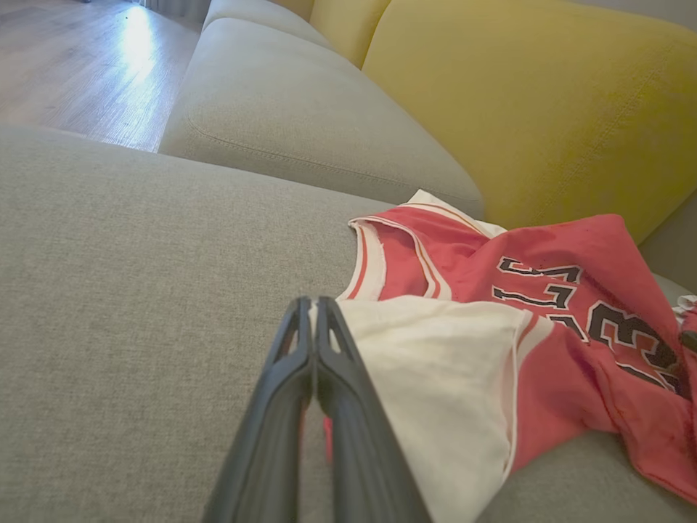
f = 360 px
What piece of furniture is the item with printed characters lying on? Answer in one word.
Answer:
Sofa
Say whether pixel (71, 62) is located less than 92 centimetres from the camera that shot this. Answer yes or no.
Answer:
No.
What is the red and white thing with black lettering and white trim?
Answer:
It is a sports jersey.
Depth to pixel (425, 381), please.
Answer:
Around 13.6 centimetres.
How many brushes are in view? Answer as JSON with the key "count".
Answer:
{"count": 0}
Tell me if pixel (181, 228) is beyond 30 centimetres from the camera. Answer yes or no.
Answer:
No.
I'd like to know which is nearer the camera: pixel (94, 236) or the yellow back cushion at (559, 110).
Answer:
Pixel (94, 236).
